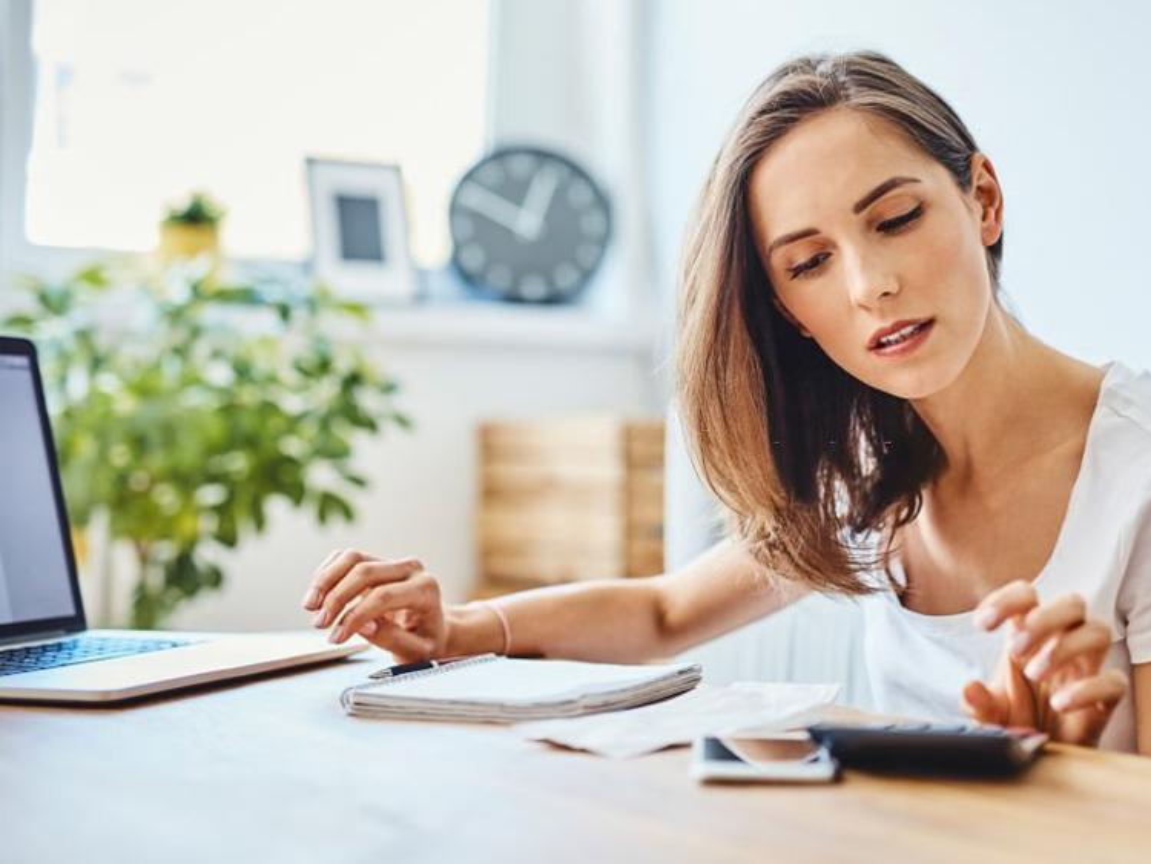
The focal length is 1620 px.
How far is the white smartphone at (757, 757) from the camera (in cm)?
79.4
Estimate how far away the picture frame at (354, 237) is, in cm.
348.0
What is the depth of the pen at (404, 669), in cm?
109.4
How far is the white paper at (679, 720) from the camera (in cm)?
91.0
